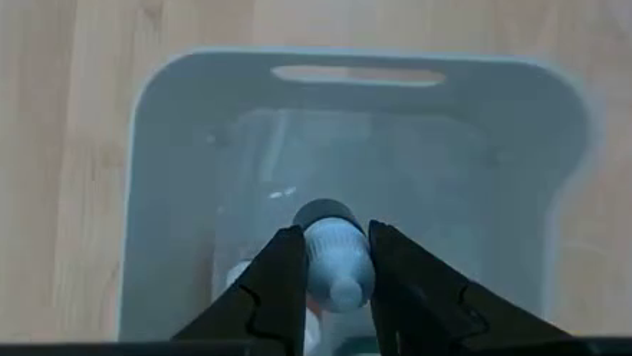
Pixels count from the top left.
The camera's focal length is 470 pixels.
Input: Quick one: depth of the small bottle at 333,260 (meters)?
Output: ~0.093 m
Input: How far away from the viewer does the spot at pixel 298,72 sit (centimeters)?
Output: ~21.3 cm
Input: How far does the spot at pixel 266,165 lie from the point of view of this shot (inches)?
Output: ~8.4 in
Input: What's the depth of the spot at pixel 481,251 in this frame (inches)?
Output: ~8.2 in
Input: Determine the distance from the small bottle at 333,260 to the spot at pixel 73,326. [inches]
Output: ~7.5 in
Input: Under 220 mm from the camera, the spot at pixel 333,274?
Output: Yes
